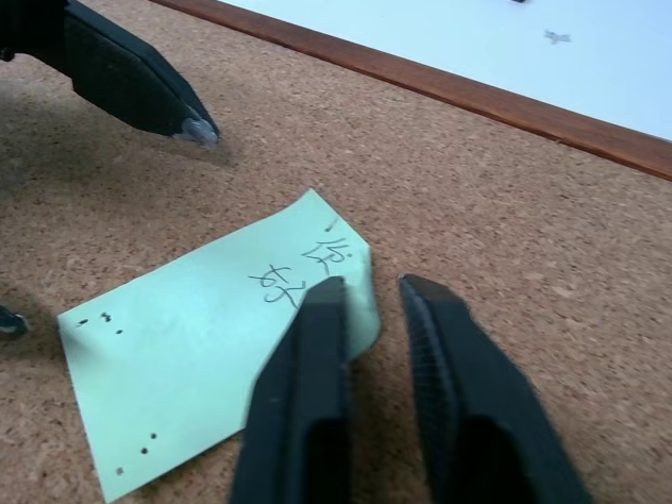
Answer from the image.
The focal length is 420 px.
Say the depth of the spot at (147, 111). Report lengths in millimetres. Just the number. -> 128
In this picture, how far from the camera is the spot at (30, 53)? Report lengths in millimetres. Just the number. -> 129
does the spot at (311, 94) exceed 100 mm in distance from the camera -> Yes
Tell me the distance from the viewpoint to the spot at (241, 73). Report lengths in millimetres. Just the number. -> 176
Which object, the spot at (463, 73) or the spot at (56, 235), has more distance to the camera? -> spot at (463, 73)
